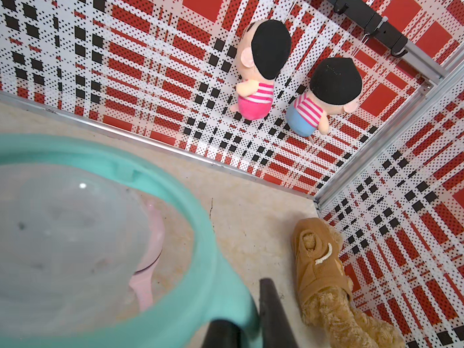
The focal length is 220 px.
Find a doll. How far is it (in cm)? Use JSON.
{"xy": [265, 43], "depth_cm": 38.7}
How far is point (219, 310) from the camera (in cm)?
7.5
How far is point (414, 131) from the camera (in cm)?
58.8
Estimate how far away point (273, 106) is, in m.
0.589
